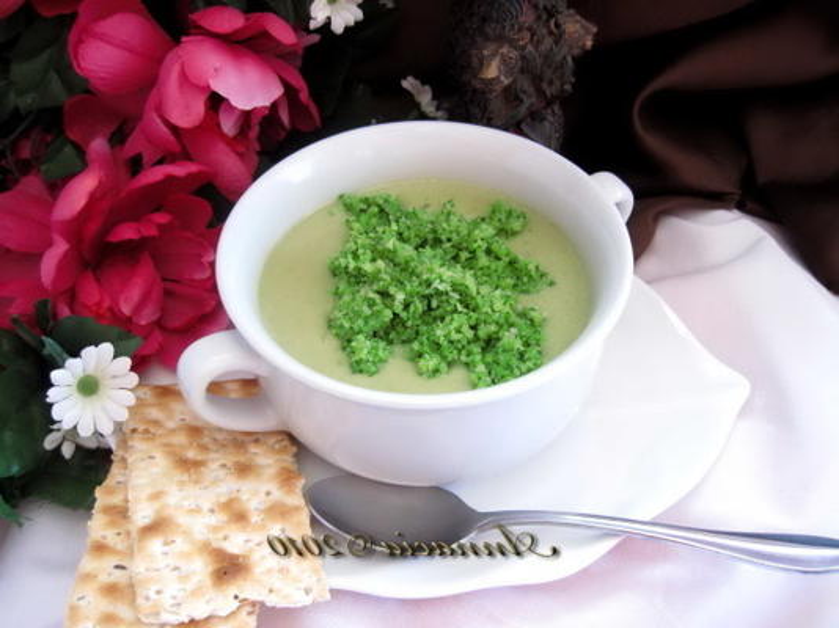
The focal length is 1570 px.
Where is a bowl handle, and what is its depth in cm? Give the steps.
Location: (217, 366)
Edge pixels: (194, 343), (263, 430)
Size in the image = √((263 − 194)² + (430 − 343)²) = 111 px
True size ≈ 3.1 cm
Depth = focal length × true size / size in the image = 1570 × 3.1 / 111 = 43.8 cm
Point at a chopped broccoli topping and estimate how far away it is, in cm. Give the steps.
Location: (435, 291)
Edge pixels: (337, 255), (542, 328)
Size in the image = √((542 − 337)² + (328 − 255)²) = 218 px
True size ≈ 6.3 cm
Depth = focal length × true size / size in the image = 1570 × 6.3 / 218 = 45.4 cm
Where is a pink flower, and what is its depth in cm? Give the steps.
Location: (225, 94)
Edge pixels: (146, 164), (289, 25)
Size in the image = √((289 − 146)² + (164 − 25)²) = 199 px
True size ≈ 5.9 cm
Depth = focal length × true size / size in the image = 1570 × 5.9 / 199 = 46.5 cm
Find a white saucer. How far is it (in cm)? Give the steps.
Location: (586, 462)
Edge pixels: (332, 587), (728, 368)
Size in the image = √((728 − 332)² + (587 − 368)²) = 453 px
True size ≈ 13.2 cm
Depth = focal length × true size / size in the image = 1570 × 13.2 / 453 = 45.7 cm
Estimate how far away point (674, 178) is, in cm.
54.8
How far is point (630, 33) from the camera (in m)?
0.53
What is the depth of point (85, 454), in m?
0.47
